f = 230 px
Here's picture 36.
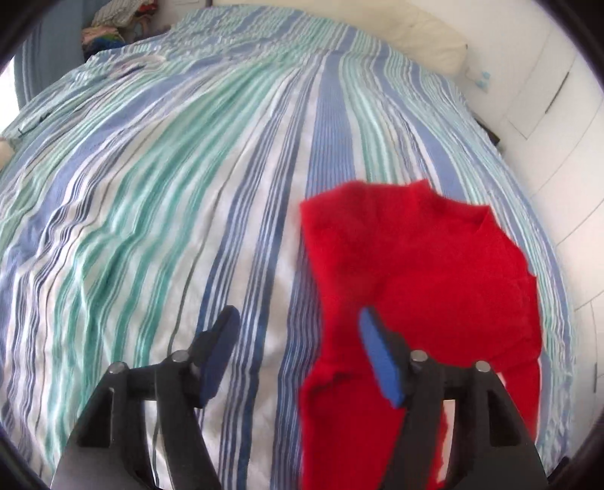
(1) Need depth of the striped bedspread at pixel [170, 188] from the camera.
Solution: About 179 millimetres.
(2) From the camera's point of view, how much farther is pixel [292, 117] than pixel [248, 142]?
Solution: Approximately 52 millimetres.
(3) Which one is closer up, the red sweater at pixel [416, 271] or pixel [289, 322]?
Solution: Pixel [289, 322] is nearer.
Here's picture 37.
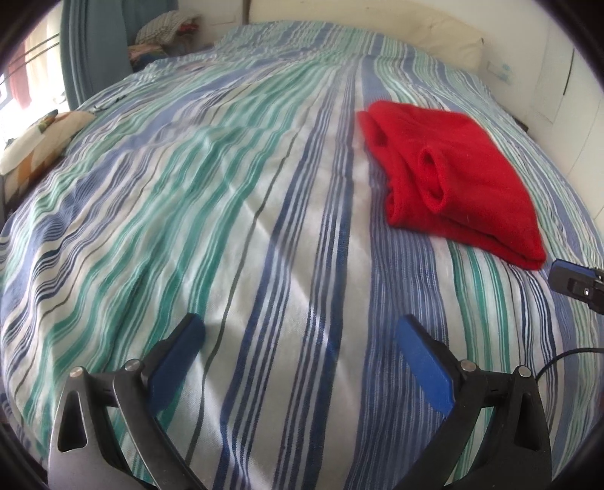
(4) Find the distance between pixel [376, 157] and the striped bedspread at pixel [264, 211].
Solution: Around 126 millimetres, point to point.
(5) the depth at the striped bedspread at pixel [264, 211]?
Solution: Looks like 147 millimetres.
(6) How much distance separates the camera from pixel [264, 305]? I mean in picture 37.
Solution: 110 millimetres from the camera.
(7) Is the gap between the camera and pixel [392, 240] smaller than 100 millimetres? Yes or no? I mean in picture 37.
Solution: no
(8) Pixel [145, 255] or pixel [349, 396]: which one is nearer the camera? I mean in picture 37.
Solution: Pixel [349, 396] is nearer.
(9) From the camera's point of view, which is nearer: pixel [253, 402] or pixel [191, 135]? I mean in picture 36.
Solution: Pixel [253, 402].
